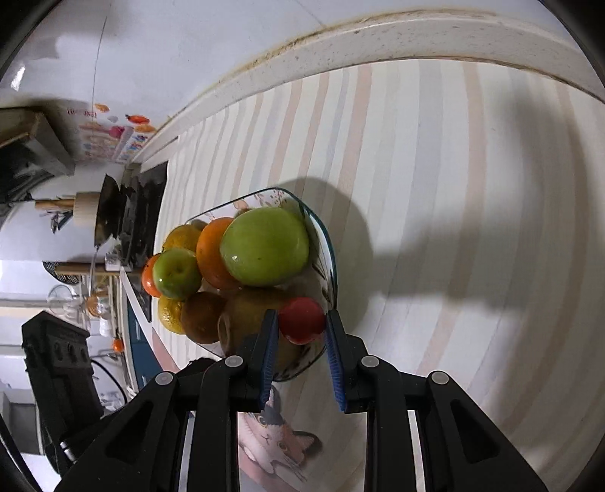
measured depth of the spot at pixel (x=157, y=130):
433 mm
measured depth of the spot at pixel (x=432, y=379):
65 mm
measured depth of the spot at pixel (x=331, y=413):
170 mm
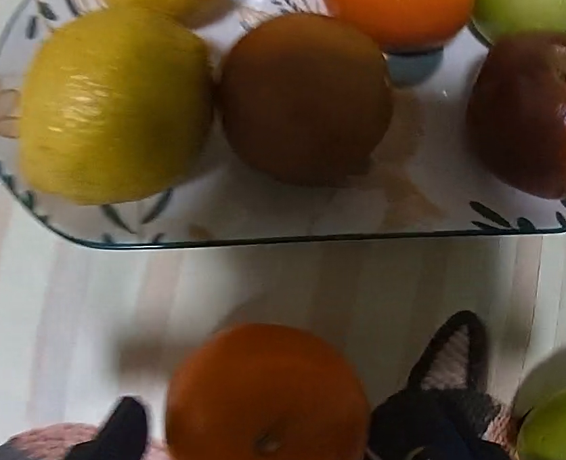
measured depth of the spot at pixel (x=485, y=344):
152 mm
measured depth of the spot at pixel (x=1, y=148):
127 mm
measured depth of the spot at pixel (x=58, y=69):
92 mm
